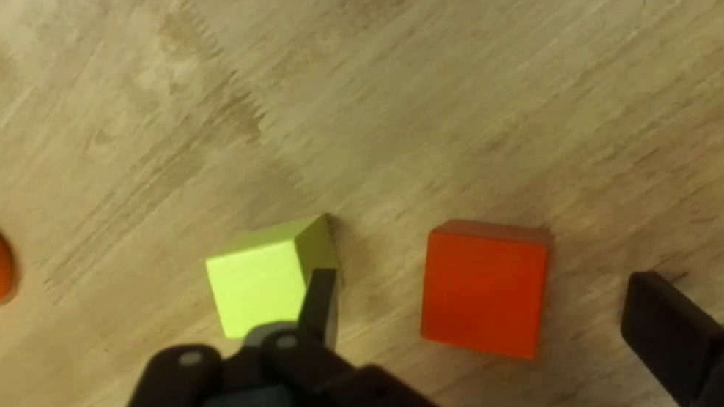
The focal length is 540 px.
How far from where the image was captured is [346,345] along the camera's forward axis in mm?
193

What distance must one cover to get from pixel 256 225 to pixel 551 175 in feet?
0.347

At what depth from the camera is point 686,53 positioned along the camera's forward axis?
5.82 inches

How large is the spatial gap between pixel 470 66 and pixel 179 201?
121mm

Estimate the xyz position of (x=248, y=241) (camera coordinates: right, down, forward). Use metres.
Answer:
(-0.039, 0.013, 0.186)

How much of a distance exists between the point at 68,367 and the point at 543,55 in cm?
23.4

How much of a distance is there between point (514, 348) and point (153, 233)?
0.148m

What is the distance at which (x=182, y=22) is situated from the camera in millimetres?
204

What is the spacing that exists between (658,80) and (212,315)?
0.174m

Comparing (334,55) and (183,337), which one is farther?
(183,337)

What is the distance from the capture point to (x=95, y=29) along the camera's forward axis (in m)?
0.218

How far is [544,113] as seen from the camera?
162mm

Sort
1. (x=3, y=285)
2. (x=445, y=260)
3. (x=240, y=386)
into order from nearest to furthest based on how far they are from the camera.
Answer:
(x=240, y=386) → (x=445, y=260) → (x=3, y=285)

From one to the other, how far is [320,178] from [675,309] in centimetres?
11.6

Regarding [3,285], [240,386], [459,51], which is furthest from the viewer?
[3,285]

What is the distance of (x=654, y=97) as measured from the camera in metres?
0.152

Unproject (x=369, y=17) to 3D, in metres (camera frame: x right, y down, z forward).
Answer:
(0.003, -0.061, 0.179)

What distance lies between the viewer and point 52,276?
240 millimetres

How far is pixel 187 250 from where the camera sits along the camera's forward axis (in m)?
0.213

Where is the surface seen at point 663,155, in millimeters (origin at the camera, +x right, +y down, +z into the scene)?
(86, -14, 152)

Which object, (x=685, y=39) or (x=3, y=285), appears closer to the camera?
(x=685, y=39)

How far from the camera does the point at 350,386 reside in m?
0.091
